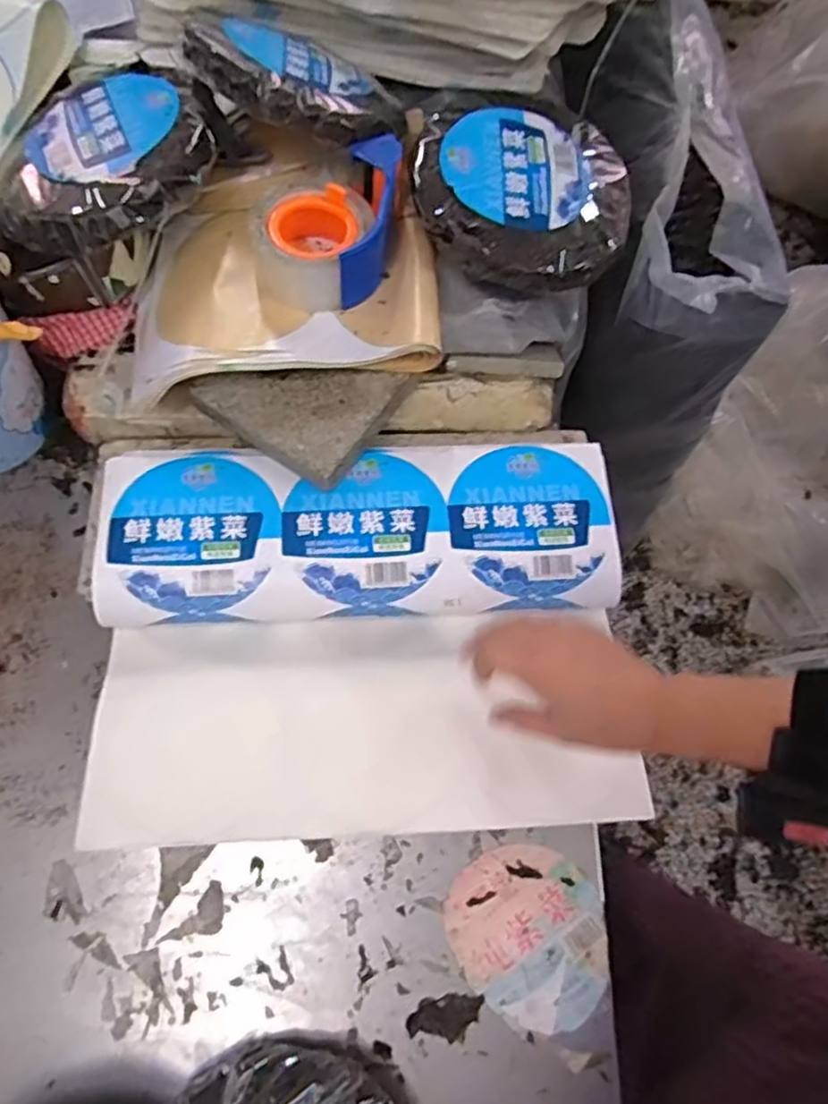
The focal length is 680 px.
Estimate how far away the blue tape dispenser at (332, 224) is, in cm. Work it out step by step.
Opposite edges: (352, 144), (352, 308)
Real size ~ 14.1 cm
Apparent size = 308 - 144 = 164 px
Distance = focal length * real size / apparent size = 680 * 14.1 / 164 = 58.5 cm
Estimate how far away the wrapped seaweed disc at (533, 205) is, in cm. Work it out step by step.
Opposite edges: (411, 193), (630, 193)
Real size ~ 19.2 cm
Apparent size = 630 - 411 = 219 px
Distance = focal length * real size / apparent size = 680 * 19.2 / 219 = 59.6 cm
